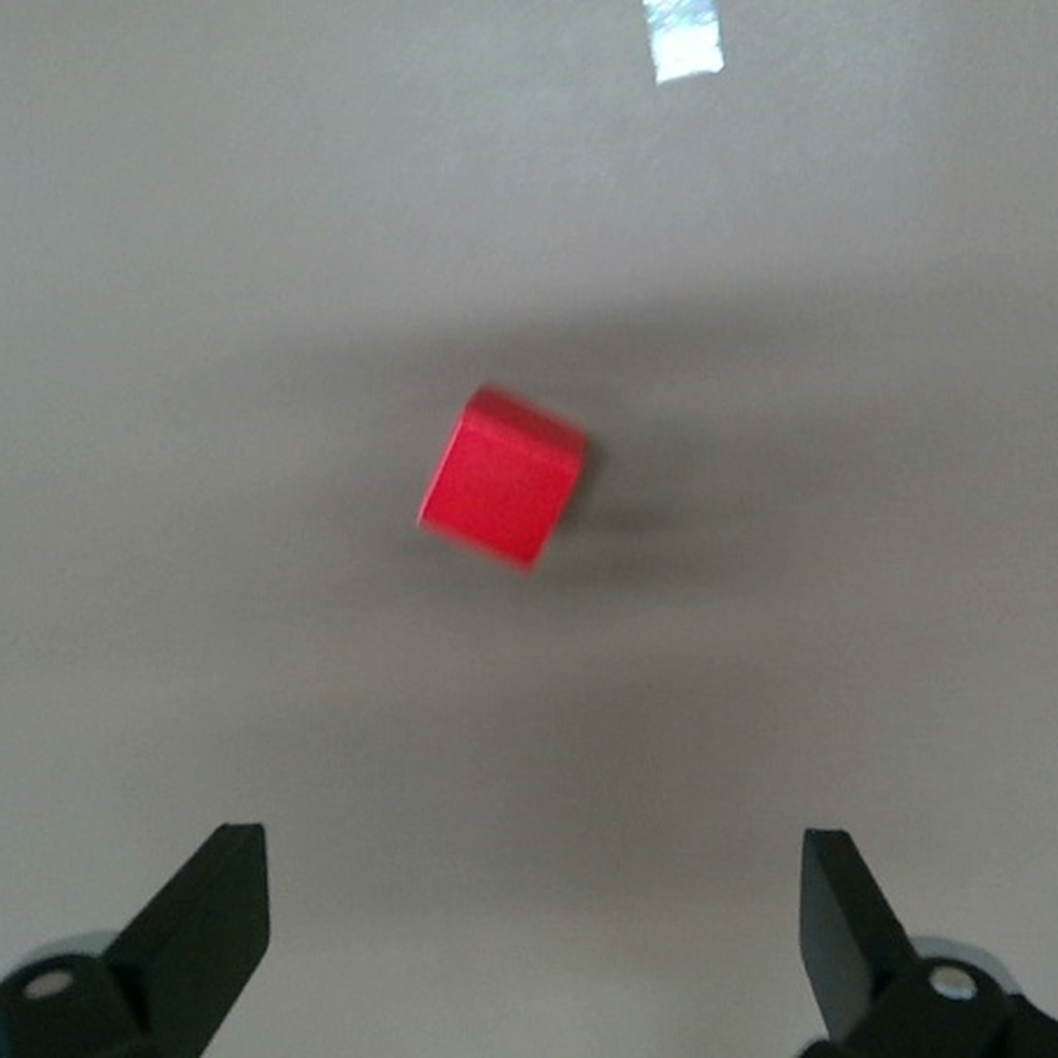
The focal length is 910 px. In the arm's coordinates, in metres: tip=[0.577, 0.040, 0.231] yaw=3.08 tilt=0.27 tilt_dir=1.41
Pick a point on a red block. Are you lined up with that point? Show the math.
Red block: pixel (511, 462)
Going straight down, the gripper lands at: (584, 456)
Offset right in the picture ≈ -0.025 m
Offset up in the picture ≈ 0.013 m
Picture right, in the arm's axes = (cos(yaw), sin(yaw)) = (cos(3.08), sin(3.08)) = (-0.998, 0.062)
Picture up, in the arm's axes = (-sin(yaw), cos(yaw)) = (-0.062, -0.998)
Move = offset right × picture right + offset up × picture up = -0.025 × (-0.998, 0.062) + 0.013 × (-0.062, -0.998) = (0.024, -0.015) m
New position = tip + move = (0.577, 0.040) + (0.024, -0.015) = (0.601, 0.025) m
Distance to move = √(0.024² + (-0.015)²) = 0.028 m
Lined up (within 0.02 m)? 0.028 ≥ 0.02, so no
